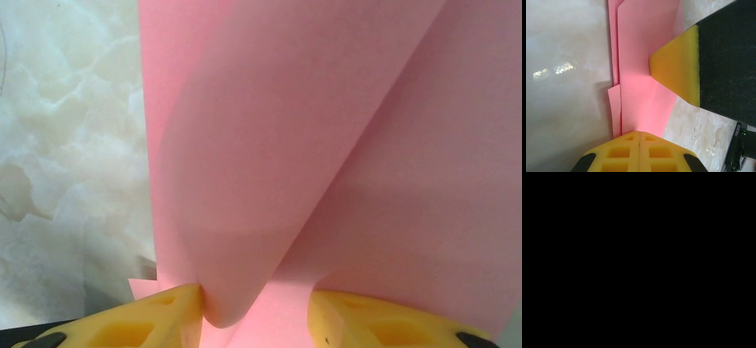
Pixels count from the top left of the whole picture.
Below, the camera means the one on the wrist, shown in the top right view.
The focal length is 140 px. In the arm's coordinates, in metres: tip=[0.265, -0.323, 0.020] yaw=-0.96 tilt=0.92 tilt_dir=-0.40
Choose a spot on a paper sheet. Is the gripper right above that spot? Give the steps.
Paper sheet: at (641, 71)
Spot straight below the gripper: (632, 136)
Error right in the image ≈ 0.005 m
Error up in the image ≈ 0.045 m
Image right, in the arm's axes = (cos(yaw), sin(yaw)) = (cos(-0.96), sin(-0.96)) = (0.574, -0.819)
Image up, in the arm's axes = (-sin(yaw), cos(yaw)) = (0.819, 0.574)
Move = error right × image right + error up × image up = 0.005 × (0.574, -0.819) + 0.045 × (0.819, 0.574) = (0.040, 0.022) m
Target = tip + move = (0.265, -0.323) + (0.040, 0.022) = (0.305, -0.301) m
Length of the move = √(0.040² + 0.022²) = 0.046 m
Lined up (within 0.02 m)? 0.046 ≥ 0.02, so no
